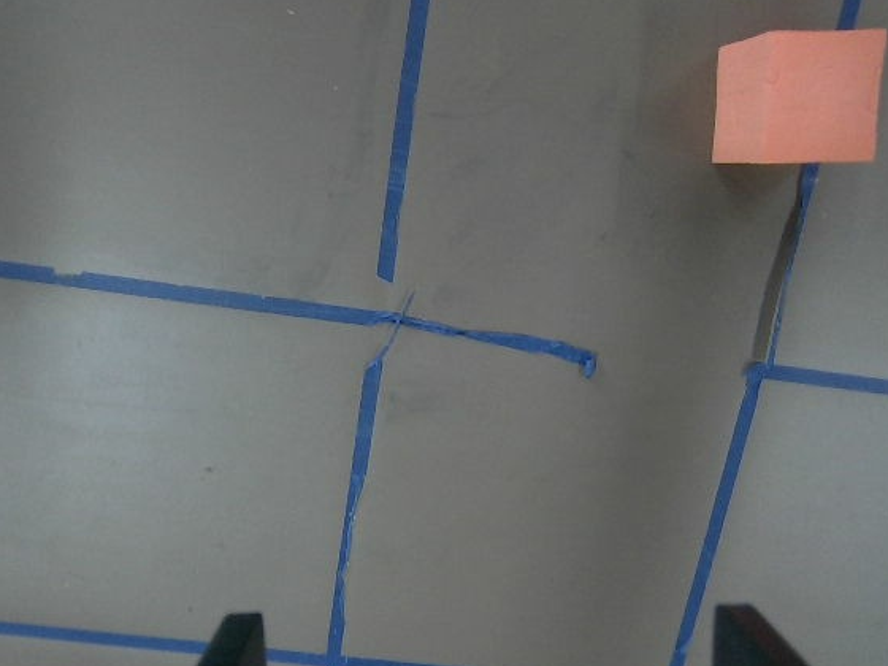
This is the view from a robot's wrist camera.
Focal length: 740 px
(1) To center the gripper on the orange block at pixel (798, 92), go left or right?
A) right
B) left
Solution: A
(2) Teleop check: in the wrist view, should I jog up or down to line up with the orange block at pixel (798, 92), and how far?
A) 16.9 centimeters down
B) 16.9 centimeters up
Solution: B
